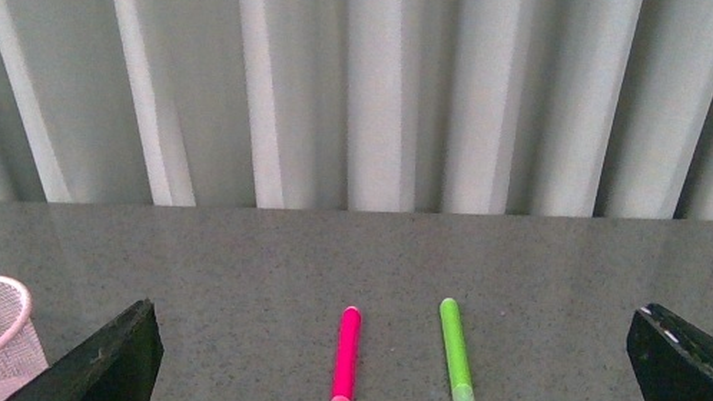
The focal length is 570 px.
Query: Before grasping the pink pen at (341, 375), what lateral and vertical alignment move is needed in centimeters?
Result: 1 centimeter to the left and 26 centimeters down, then it's aligned.
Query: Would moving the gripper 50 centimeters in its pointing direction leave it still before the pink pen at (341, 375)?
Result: no
